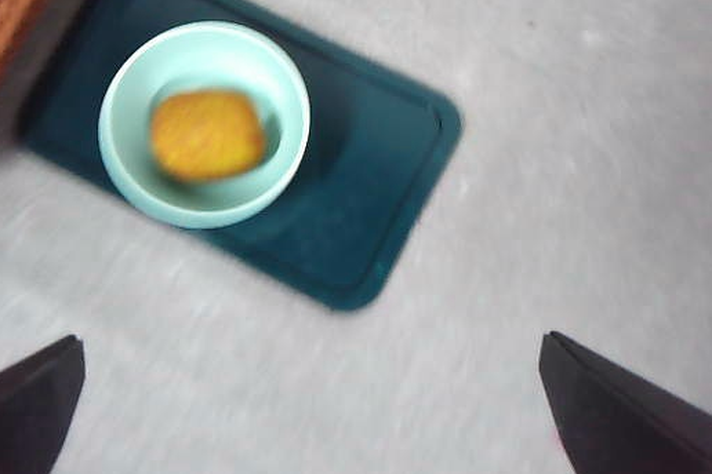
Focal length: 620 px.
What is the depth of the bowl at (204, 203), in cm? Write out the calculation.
Actual size ≈ 12.1 cm
Edges: (98, 125), (308, 125)
Size in pixels = 308 - 98 = 210 px
Distance = focal length * actual size / size in pixels = 620 * 12.1 / 210 = 35.7 cm
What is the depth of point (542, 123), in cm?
41.5
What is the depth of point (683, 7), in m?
0.42
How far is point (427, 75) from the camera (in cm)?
42.2
